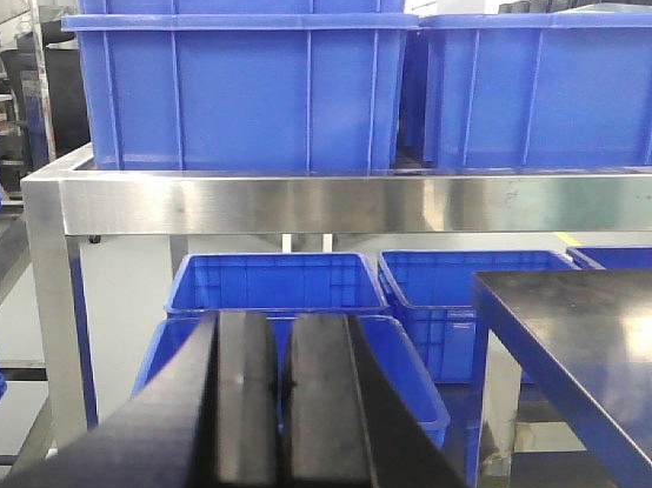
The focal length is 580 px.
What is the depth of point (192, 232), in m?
0.593
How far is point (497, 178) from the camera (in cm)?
57.4
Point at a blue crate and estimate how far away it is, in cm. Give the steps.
Position in the image: (266, 93)
Edge pixels: (88, 94), (399, 92)
Size in pixels = √((399 − 88)² + (94 − 92)²) = 311 px
Real size ≈ 32.1 cm
Distance from the camera = focal length × real size / size in pixels = 580 × 32.1 / 311 = 59.9 cm
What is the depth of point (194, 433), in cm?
7.5
